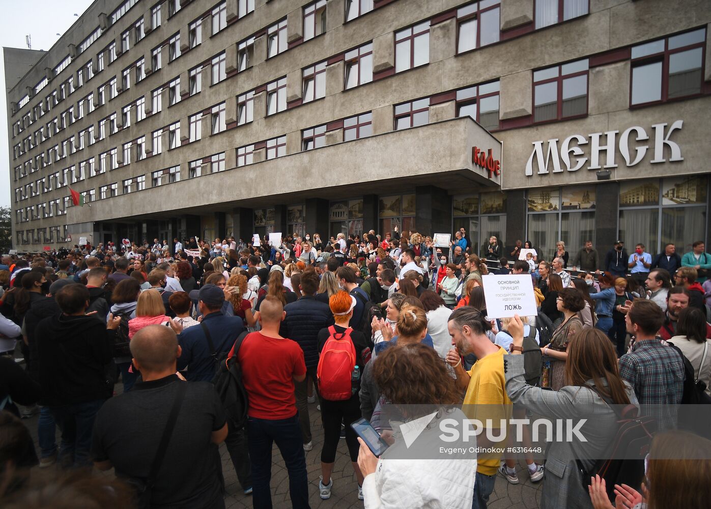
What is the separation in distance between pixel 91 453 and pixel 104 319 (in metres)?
3.65

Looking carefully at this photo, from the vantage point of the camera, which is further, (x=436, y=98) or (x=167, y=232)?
(x=167, y=232)

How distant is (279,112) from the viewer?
2177 cm

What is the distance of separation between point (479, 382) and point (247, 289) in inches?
168

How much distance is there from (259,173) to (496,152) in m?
12.5

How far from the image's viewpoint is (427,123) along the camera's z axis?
14.6 metres

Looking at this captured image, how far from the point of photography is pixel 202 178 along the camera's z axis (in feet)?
78.2

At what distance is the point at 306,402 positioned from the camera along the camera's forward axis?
14.6ft

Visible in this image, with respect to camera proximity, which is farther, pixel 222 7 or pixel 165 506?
pixel 222 7

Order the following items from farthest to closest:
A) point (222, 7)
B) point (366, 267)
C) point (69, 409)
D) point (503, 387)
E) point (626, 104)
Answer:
point (222, 7), point (626, 104), point (366, 267), point (69, 409), point (503, 387)

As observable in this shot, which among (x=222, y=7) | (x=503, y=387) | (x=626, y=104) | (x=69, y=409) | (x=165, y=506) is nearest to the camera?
(x=165, y=506)

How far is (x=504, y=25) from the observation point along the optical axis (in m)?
14.4

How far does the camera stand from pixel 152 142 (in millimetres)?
30516

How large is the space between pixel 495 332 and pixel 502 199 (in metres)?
12.8

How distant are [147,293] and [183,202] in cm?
2385

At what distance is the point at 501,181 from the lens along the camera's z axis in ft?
50.5

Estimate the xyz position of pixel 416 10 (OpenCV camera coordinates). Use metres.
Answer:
(2.72, -10.96, 16.39)

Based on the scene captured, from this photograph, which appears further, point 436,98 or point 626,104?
point 436,98

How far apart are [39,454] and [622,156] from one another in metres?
16.6

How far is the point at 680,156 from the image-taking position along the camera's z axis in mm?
11906

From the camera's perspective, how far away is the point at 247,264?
933 centimetres

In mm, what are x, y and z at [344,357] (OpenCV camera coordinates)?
(-98, 948, 3352)

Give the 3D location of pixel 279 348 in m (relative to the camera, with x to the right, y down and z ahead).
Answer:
(-0.65, 0.80, 3.09)
